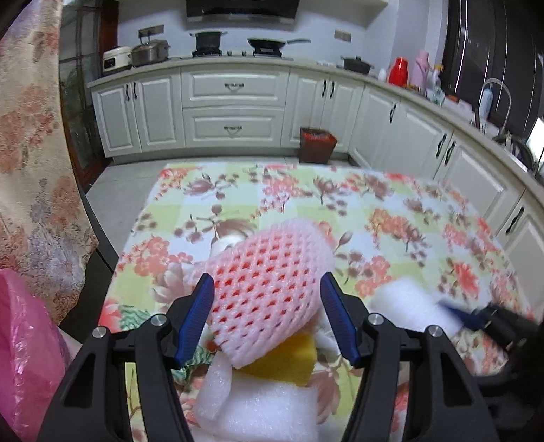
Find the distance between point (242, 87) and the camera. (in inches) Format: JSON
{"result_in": 49.3}
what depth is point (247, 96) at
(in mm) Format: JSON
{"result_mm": 1305}
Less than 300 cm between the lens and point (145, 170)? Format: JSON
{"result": true}
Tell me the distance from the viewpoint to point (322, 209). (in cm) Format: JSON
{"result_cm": 32.5}
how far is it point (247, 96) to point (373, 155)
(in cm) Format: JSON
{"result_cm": 95.6}
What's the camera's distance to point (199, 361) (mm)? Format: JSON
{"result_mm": 140}
